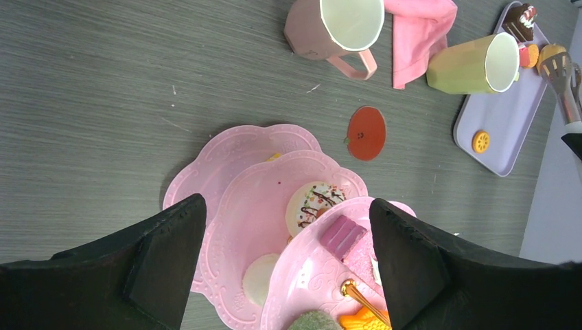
The distance from the fingertips to the pink cake block located at [344, 233] is 7 centimeters.
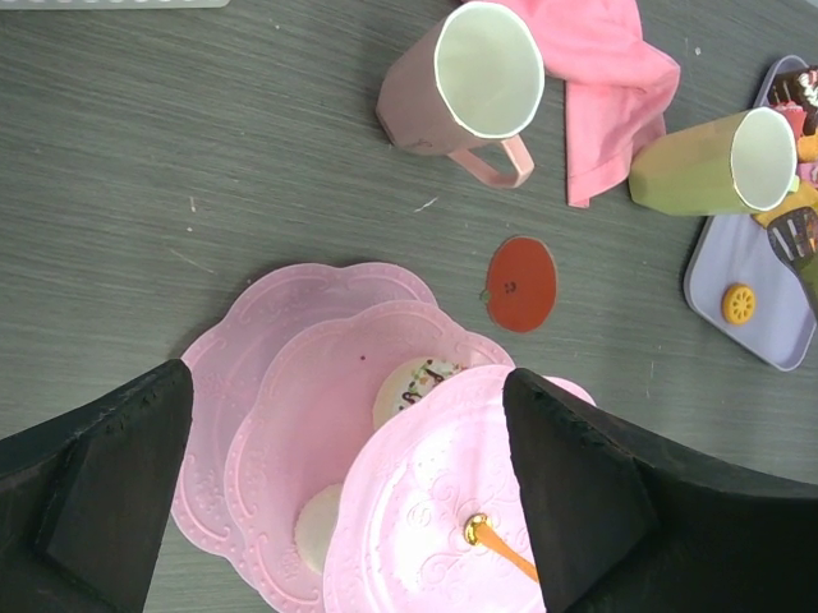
The distance from the fingertips to the yellow-green mug located at [717, 169] is 43 centimeters.
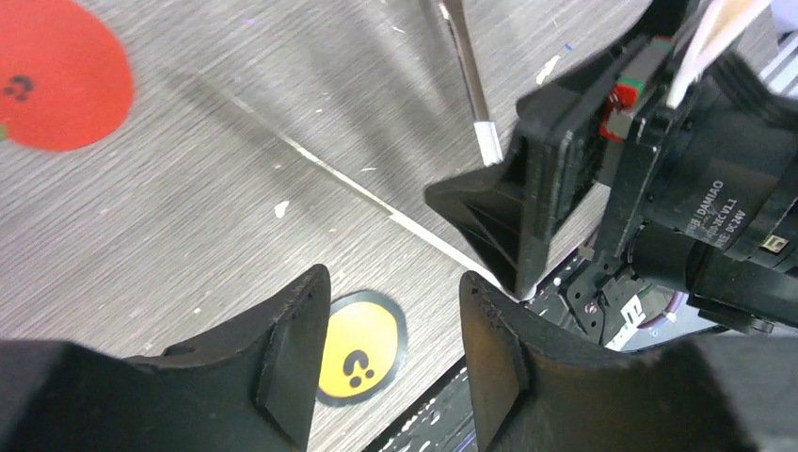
The distance from the fingertips to the red disc located at [65, 68] is 21 centimeters.
